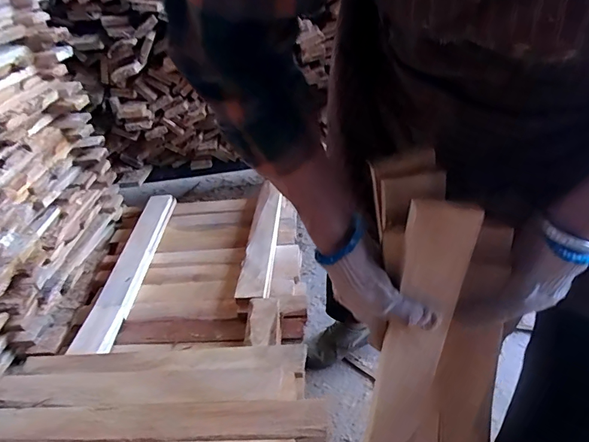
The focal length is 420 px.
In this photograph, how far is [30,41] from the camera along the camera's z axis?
1.023 metres

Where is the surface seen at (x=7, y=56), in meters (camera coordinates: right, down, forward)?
(-0.616, -0.343, 0.951)

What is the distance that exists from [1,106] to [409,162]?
89.0cm

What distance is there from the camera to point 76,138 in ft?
3.845

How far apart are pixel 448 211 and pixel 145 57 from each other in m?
1.122

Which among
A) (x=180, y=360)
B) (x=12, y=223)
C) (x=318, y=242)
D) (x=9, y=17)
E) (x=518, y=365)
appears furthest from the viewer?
(x=9, y=17)

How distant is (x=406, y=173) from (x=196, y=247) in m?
0.839

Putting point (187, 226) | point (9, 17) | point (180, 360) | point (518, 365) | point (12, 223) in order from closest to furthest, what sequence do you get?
point (518, 365) → point (180, 360) → point (12, 223) → point (9, 17) → point (187, 226)

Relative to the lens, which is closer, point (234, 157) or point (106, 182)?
point (106, 182)

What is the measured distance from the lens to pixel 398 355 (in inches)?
18.12

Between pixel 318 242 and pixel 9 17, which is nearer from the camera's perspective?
pixel 318 242

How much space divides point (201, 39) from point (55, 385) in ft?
2.115

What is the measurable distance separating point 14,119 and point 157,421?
27.78 inches

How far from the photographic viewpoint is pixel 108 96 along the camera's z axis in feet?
4.339

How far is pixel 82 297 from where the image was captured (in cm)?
103.1

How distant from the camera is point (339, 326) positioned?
3.260 feet

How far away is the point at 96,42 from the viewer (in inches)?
48.98

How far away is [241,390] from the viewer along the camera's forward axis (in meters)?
0.636

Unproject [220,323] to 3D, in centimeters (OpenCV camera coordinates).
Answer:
(-15.8, 22.3, 87.3)

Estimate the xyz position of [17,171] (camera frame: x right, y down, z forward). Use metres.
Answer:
(-0.603, -0.100, 0.933)

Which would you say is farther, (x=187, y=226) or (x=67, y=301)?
(x=187, y=226)

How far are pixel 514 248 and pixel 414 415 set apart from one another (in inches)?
9.93

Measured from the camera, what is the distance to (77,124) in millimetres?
1138
